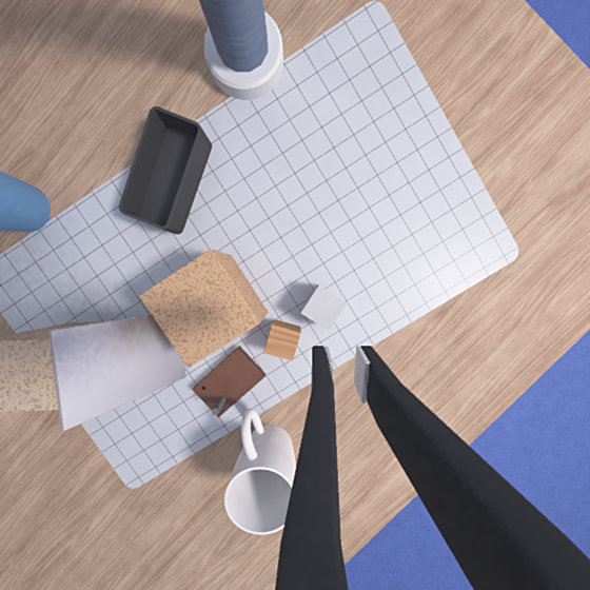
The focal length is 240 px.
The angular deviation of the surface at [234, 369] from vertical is 90 deg.
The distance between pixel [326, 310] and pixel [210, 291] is 127 millimeters.
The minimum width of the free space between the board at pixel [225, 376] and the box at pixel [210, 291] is 17 millimeters.
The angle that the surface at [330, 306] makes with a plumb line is 90 deg.
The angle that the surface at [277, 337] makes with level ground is 0 deg.
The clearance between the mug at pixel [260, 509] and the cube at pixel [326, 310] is 130 millimeters.
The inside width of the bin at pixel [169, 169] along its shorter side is 54 millimeters.
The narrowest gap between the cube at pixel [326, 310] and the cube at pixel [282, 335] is 19 millimeters.
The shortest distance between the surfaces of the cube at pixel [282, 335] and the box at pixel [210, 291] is 12 millimeters.
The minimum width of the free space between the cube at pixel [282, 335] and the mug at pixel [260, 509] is 70 millimeters.
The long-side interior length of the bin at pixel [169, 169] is 117 millimeters.
